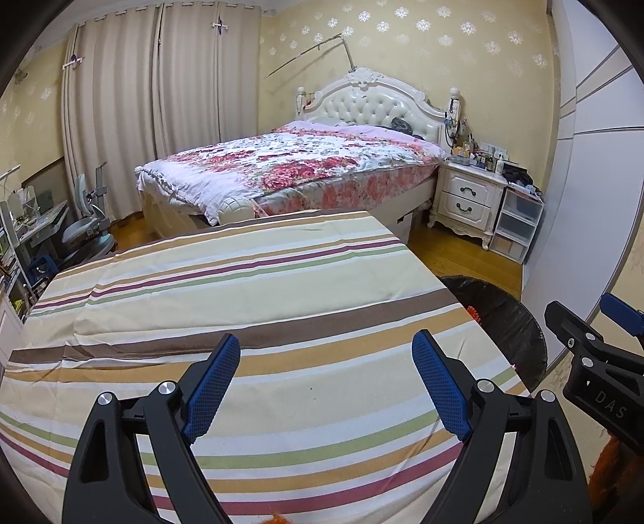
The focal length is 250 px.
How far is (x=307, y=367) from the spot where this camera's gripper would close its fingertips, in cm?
10.2

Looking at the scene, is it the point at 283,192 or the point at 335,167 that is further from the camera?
the point at 335,167

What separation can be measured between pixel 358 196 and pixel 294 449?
946mm

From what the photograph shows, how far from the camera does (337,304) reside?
28.0 centimetres

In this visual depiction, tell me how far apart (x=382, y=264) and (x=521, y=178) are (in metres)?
1.733

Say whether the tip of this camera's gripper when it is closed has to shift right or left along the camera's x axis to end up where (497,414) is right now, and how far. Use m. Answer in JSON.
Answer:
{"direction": "right", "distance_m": 0.053}

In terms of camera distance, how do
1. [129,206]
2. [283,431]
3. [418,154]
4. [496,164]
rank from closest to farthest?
[283,431] < [418,154] < [496,164] < [129,206]

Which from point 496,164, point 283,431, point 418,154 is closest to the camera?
point 283,431

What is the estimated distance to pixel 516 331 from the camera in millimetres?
356

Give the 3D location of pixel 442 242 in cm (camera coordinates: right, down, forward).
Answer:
(86.6, -21.2, 167.0)

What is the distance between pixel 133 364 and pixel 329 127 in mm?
2337

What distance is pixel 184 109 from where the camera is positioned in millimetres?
1960

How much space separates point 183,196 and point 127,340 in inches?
25.03

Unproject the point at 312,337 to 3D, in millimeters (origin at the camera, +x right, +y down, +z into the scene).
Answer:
(-13, 67, 244)

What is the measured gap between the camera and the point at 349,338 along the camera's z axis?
24.2cm

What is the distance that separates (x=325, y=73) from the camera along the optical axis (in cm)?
214.9

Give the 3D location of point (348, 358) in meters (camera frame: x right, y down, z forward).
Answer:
(0.022, 0.083, 0.223)

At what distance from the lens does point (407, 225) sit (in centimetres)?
154.8

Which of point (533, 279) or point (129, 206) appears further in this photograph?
point (129, 206)

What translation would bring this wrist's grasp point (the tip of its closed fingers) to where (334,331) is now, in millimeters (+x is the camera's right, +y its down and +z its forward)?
(10, 28, 119)

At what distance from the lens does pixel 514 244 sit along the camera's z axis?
145.6cm

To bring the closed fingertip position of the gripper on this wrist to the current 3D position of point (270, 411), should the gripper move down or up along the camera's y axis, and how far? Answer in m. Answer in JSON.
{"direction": "down", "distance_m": 0.082}

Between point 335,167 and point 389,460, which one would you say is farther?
point 335,167

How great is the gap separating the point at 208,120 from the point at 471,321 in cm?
311.5

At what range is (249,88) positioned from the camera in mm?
2415

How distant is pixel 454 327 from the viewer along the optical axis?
0.247 metres

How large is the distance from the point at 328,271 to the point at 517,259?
73.44 inches
